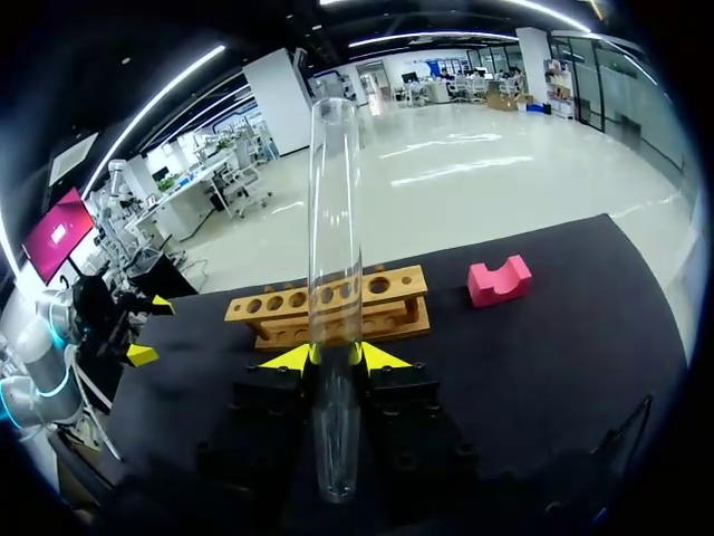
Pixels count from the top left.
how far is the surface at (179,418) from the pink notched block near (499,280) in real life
0.51 m
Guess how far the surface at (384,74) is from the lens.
4.69 m
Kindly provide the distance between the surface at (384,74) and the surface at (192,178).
5.24 m
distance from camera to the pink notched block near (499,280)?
0.25 m
